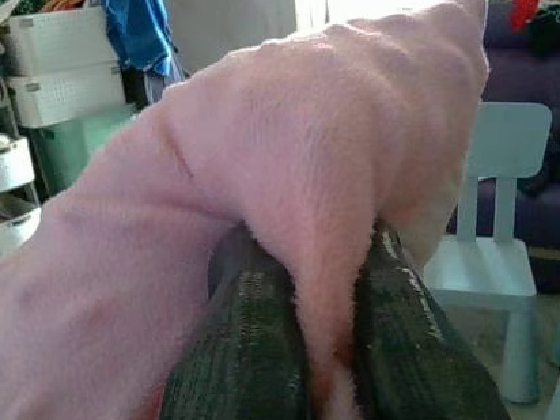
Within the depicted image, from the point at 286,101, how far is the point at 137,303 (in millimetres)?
44

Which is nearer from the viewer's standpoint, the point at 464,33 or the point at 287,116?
the point at 287,116

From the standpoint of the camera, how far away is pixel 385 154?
0.306ft

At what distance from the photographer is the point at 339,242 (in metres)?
0.073

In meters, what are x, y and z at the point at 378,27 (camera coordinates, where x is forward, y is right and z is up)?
(0.139, 0.025, 0.046)

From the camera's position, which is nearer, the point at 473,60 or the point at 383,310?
the point at 383,310

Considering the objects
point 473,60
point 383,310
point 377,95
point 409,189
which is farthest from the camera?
point 473,60

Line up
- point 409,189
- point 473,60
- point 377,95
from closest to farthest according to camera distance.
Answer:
point 377,95 < point 409,189 < point 473,60

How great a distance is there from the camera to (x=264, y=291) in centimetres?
7.0

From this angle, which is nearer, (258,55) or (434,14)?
(258,55)

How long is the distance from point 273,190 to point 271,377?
0.030m

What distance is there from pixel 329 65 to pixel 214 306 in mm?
49

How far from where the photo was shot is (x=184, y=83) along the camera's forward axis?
12.0 centimetres

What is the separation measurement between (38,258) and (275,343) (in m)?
0.077

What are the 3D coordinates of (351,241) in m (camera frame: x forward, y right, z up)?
(0.074, 0.009, -0.004)

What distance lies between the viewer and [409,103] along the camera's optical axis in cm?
10.9

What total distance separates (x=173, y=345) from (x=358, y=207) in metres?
0.040

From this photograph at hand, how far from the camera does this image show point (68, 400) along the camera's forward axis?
0.089 m

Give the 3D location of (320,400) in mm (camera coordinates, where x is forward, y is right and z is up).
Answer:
(66, 5, -23)

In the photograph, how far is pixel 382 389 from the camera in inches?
2.40

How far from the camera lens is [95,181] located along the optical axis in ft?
0.400

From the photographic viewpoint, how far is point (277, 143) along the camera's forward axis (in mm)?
84

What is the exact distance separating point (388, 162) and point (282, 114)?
21 mm
